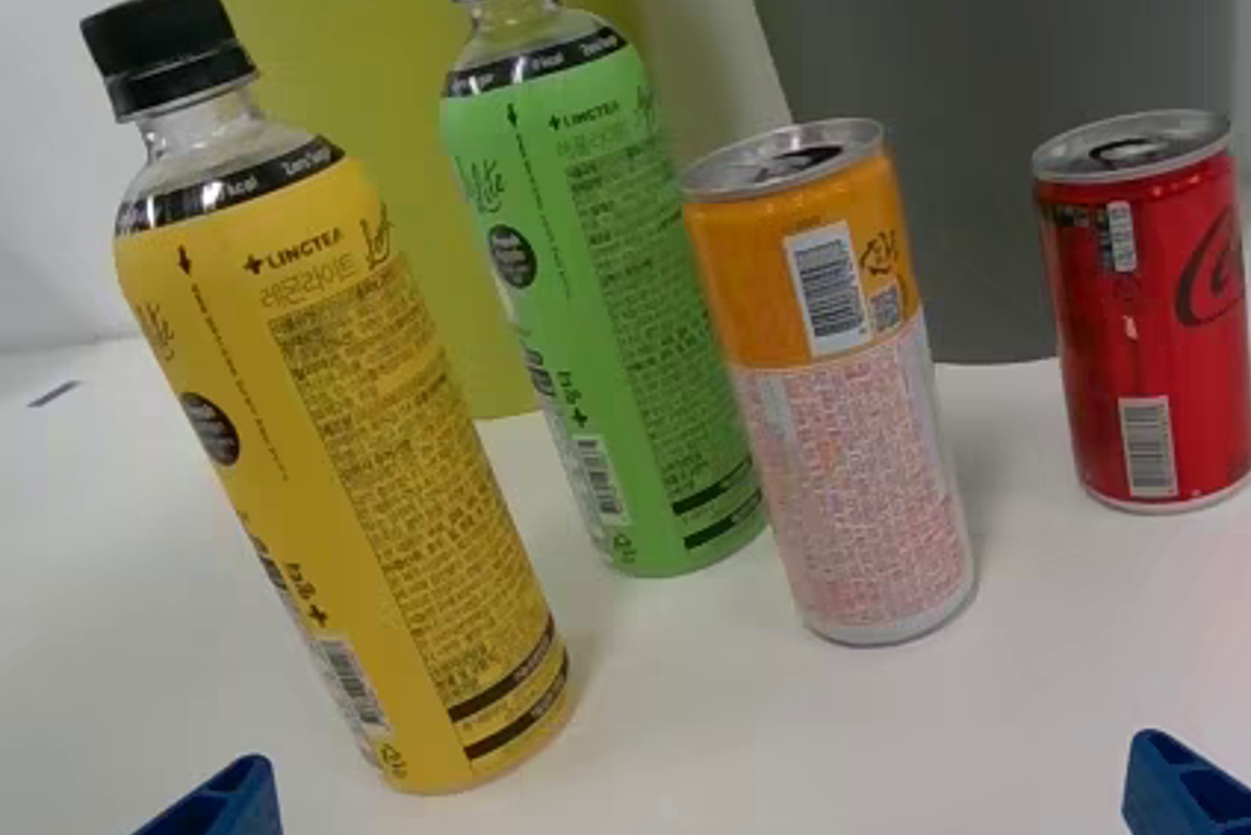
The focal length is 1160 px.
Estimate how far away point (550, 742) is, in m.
0.32
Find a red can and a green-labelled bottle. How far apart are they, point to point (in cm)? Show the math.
Red can: pixel (1143, 252), depth ≈ 29.8 cm
Green-labelled bottle: pixel (562, 154), depth ≈ 31.6 cm
Difference in the image plane ≈ 15.5 cm
Depth difference = 31.6 − 29.8 = 1.8 cm
Straight-line distance = √(difference in the image plane² + depth difference²) = √(15.5² + 1.8²) = 15.6 cm
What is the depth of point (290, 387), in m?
0.26
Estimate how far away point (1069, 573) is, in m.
0.32
